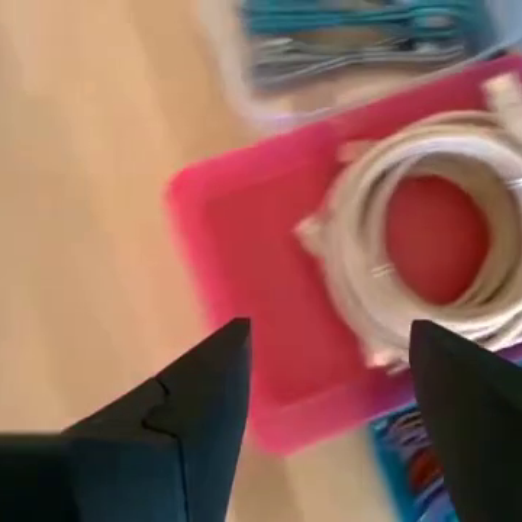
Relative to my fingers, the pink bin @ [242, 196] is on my left.
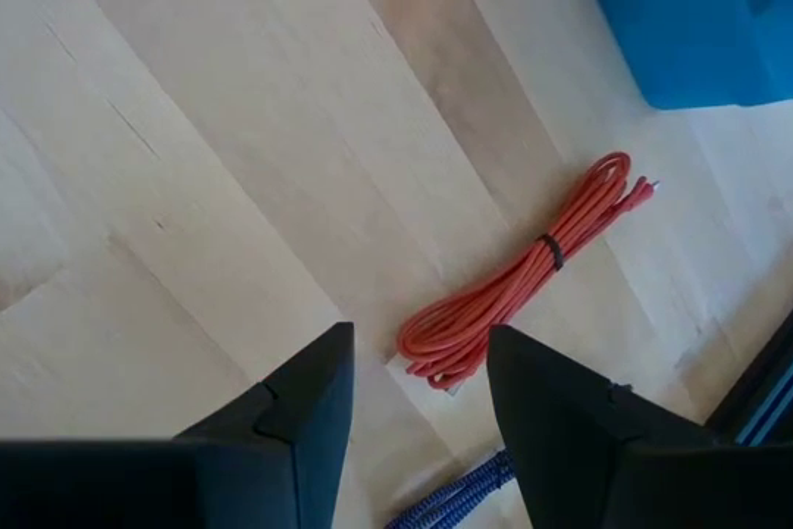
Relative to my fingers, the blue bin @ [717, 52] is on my right.
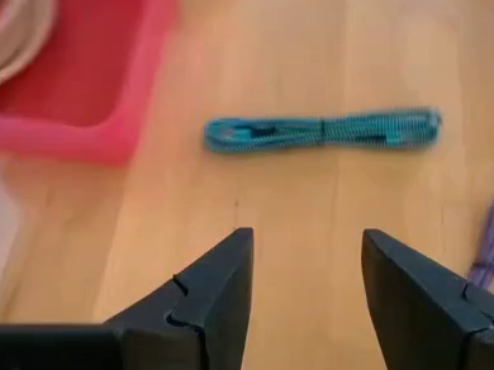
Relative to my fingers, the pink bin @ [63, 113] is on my left.
